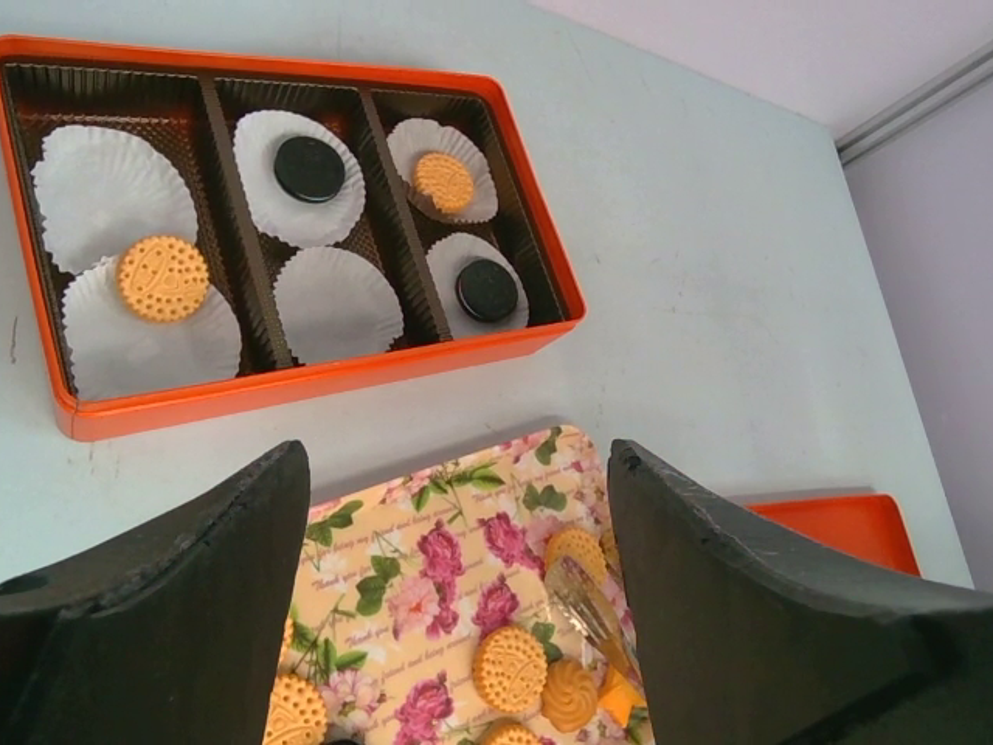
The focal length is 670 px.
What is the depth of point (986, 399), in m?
0.74
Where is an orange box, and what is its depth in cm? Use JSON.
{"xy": [61, 81], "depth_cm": 35.7}
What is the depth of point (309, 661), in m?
0.35
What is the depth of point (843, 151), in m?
0.89
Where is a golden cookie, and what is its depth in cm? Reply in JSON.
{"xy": [162, 264], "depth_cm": 36.1}
